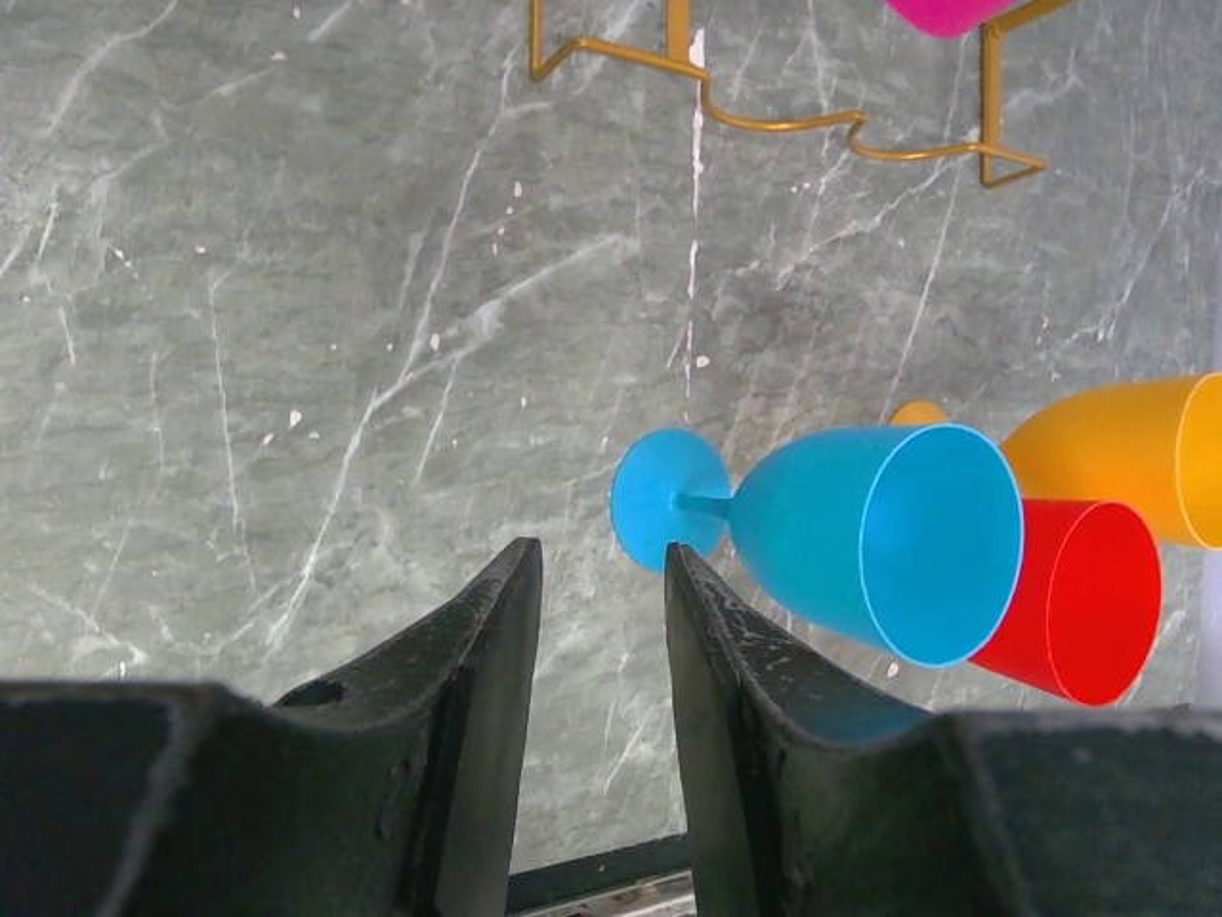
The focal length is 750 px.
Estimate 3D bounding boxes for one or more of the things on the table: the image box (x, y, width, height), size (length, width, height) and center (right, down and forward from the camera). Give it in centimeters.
1. blue plastic wine glass: [611, 424, 412, 243]; [8.3, 8.0, 16.5]; [7.2, 2.8, 32.1] cm

